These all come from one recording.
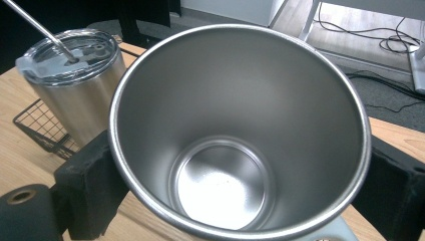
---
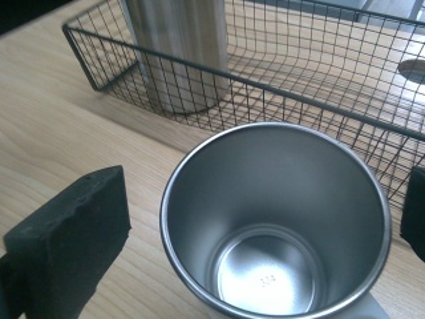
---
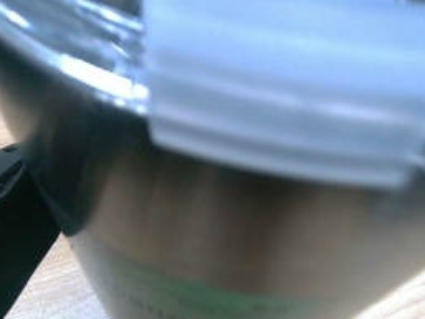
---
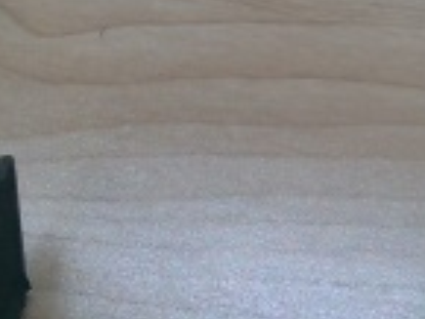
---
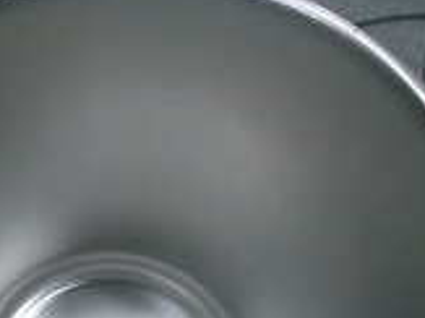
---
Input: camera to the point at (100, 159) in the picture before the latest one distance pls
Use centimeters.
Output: 11.6
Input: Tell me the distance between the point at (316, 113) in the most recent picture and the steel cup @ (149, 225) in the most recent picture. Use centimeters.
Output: 4.3
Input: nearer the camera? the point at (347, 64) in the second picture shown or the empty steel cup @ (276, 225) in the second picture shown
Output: empty steel cup @ (276, 225) in the second picture shown
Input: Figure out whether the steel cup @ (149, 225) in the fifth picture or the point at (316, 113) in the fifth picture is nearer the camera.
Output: point at (316, 113) in the fifth picture
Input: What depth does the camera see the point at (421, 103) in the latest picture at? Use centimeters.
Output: 8.9
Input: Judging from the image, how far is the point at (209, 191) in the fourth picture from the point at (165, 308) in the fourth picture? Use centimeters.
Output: 2.2
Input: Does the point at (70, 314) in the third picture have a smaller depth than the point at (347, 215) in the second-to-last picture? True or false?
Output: False.
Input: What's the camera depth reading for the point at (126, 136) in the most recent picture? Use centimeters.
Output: 10.7
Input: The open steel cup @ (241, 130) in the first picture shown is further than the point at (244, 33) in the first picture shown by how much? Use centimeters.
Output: 3.2
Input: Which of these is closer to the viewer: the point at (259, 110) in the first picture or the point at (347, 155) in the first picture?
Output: point at (347, 155) in the first picture
